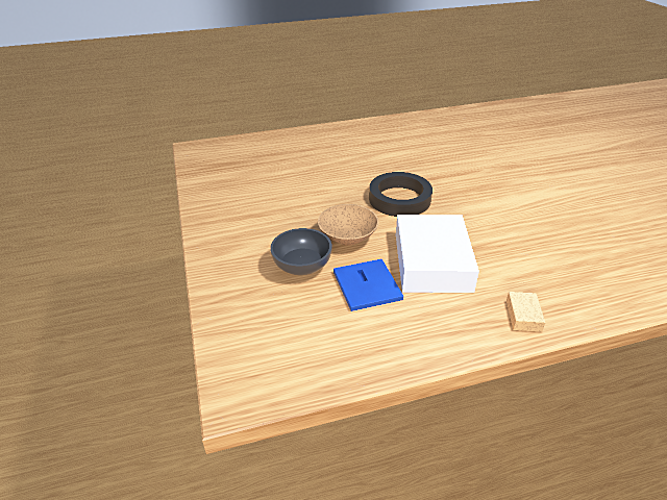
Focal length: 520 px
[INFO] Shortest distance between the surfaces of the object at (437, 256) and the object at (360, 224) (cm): 3 cm
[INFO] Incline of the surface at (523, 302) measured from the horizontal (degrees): 0°
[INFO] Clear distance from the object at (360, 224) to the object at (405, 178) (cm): 4 cm
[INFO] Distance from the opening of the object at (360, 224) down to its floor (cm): 3 cm
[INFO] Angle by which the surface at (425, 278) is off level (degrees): 90°
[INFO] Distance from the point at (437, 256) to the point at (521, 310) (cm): 13 cm
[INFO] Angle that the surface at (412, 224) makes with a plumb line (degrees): 90°
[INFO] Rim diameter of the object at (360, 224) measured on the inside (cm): 9 cm
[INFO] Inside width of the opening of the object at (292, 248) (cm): 8 cm
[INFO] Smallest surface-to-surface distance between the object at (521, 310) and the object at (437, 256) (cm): 4 cm
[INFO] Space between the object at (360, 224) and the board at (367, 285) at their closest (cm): 3 cm
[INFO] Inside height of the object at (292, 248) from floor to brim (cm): 3 cm
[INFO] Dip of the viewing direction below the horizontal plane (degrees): 38°
